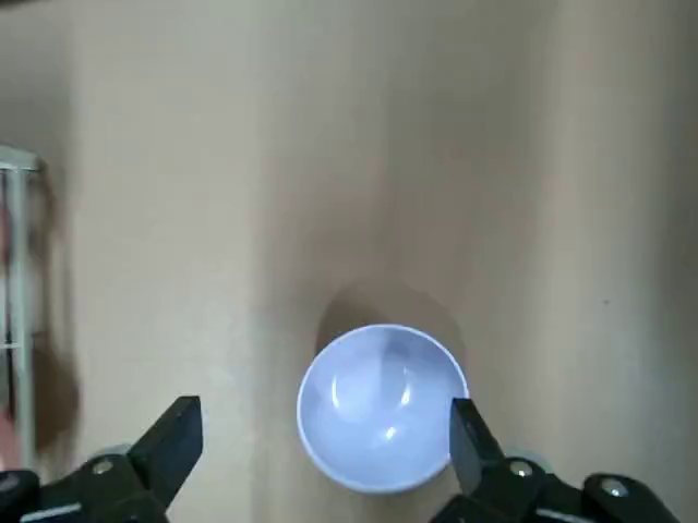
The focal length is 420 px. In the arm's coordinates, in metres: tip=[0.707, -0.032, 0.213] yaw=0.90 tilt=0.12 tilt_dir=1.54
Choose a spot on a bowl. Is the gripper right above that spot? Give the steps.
Bowl: at (376, 392)
Spot straight below the gripper: (322, 309)
Gap right in the picture ≈ 0.048 m
Gap up in the picture ≈ -0.073 m
Picture right, in the arm's axes = (cos(yaw), sin(yaw)) = (cos(0.90), sin(0.90)) = (0.622, 0.783)
Picture up, in the arm's axes = (-sin(yaw), cos(yaw)) = (-0.783, 0.622)
Move = gap right * picture right + gap up * picture up = 0.048 * (0.622, 0.783) + (-0.073) * (-0.783, 0.622) = (0.087, -0.008) m
New position = tip + move = (0.707, -0.032) + (0.087, -0.008) = (0.794, -0.040) m
Length of the move = sqrt(0.087^2 + (-0.008)^2) = 0.087 m
Lined up (within 0.02 m)? 0.087 >= 0.02, so no
